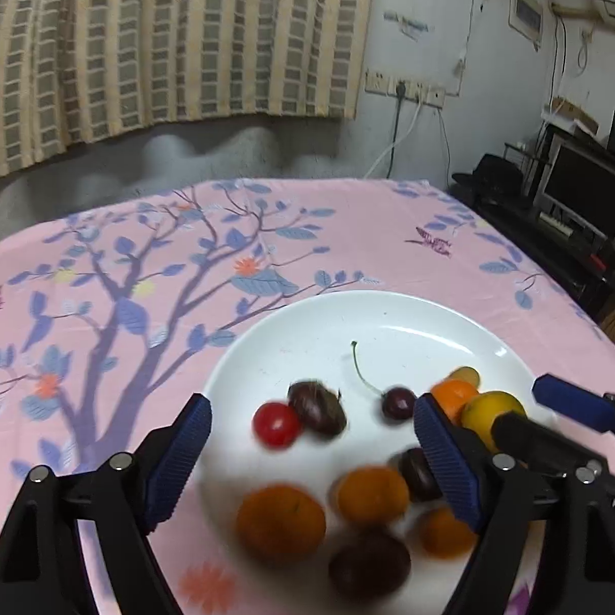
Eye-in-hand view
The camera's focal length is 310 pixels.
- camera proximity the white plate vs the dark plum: dark plum
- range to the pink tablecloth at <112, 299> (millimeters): 267
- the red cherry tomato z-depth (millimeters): 171
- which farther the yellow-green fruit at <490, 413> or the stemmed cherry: stemmed cherry
